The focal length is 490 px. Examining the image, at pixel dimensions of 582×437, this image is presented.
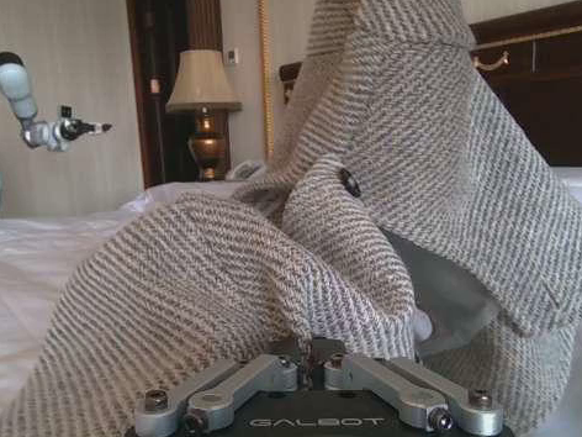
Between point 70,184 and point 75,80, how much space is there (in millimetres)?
747

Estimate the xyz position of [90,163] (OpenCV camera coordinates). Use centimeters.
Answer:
(-149.7, -40.9, 359.8)

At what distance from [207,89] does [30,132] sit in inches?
40.31

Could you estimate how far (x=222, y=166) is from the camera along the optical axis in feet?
9.36

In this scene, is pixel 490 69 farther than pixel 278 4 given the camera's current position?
No

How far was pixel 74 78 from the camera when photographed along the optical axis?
3.48 meters

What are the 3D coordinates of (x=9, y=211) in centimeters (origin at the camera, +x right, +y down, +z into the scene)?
(-192.5, -4.6, 325.1)

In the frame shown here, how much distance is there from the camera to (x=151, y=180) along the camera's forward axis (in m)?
3.85

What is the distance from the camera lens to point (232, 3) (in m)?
2.82

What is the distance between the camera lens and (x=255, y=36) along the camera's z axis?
106.82 inches

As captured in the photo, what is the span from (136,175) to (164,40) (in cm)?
107.2

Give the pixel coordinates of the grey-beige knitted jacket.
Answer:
(397, 182)

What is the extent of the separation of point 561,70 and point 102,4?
10.464 feet

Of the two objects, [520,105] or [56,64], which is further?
[56,64]

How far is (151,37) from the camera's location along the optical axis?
3.69m

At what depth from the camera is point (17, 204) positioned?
3.27 metres

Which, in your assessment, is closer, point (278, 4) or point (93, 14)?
point (278, 4)

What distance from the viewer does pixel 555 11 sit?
5.288 feet
